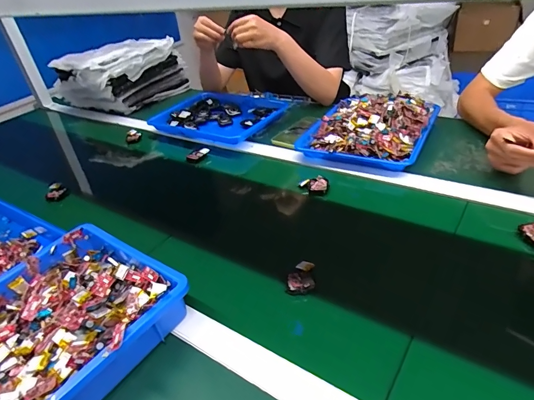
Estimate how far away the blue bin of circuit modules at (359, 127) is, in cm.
82.2
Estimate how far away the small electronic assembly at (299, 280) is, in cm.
51.4
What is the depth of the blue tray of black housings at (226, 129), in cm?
102.8
